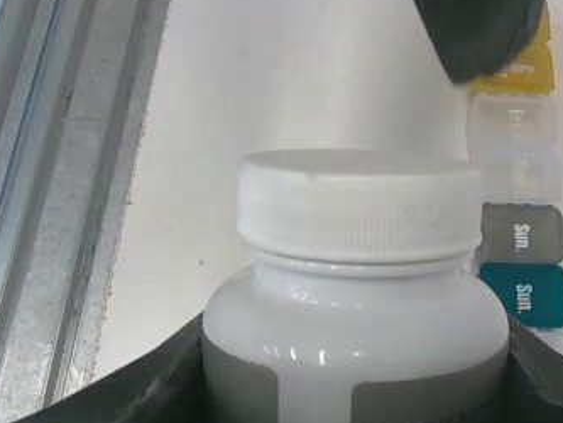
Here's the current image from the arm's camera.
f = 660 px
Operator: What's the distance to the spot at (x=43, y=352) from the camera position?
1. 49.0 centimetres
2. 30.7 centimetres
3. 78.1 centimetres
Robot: 2
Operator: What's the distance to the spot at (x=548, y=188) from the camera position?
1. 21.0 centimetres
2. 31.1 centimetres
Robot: 2
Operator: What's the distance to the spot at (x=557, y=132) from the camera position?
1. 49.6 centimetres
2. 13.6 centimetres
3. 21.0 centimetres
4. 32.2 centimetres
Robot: 4
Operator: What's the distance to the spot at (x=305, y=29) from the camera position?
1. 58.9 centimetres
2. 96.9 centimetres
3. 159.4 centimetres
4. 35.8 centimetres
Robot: 4
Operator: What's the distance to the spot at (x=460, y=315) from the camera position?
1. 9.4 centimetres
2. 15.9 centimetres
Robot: 1
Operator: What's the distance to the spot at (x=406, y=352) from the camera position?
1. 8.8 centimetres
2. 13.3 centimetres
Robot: 1
